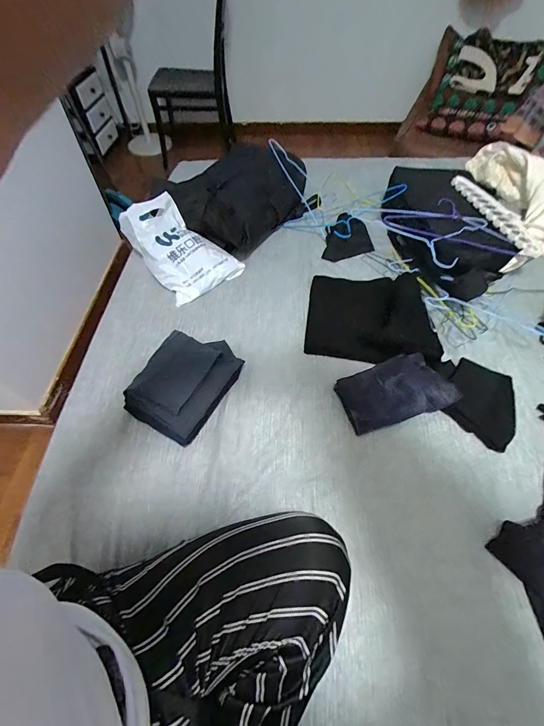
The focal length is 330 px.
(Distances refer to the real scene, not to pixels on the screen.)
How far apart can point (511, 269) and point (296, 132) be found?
5.914ft

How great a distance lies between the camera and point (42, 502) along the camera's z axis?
2.019 feet

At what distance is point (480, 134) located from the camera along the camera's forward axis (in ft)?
6.02

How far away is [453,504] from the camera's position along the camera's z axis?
607mm

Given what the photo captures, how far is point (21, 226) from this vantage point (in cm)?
103.5

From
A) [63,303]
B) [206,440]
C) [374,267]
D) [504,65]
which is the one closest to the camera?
[206,440]

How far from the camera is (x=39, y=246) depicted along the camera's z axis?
112.8 centimetres

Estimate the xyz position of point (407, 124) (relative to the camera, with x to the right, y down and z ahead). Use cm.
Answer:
(85.4, -149.9, 207.6)

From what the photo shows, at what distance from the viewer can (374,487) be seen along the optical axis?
2.064 feet

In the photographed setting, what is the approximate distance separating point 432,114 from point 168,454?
245.7cm

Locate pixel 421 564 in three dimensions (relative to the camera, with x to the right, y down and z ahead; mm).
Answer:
(255, 342, 561)

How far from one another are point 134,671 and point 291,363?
581 millimetres

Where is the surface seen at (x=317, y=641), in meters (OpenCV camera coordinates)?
(0.056, 0.339, 0.402)

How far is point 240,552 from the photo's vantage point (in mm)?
441

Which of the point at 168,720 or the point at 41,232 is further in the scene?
the point at 41,232

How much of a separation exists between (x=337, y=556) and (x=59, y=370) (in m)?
1.17

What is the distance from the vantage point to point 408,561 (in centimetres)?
56.5

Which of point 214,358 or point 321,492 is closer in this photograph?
point 321,492

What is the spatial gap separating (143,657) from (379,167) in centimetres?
151.0

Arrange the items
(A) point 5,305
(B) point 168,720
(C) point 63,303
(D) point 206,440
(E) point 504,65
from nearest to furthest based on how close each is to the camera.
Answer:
(B) point 168,720
(D) point 206,440
(A) point 5,305
(C) point 63,303
(E) point 504,65

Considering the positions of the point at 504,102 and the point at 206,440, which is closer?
the point at 206,440

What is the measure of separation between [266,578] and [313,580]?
0.06m

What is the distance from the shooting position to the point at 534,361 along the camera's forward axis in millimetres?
771
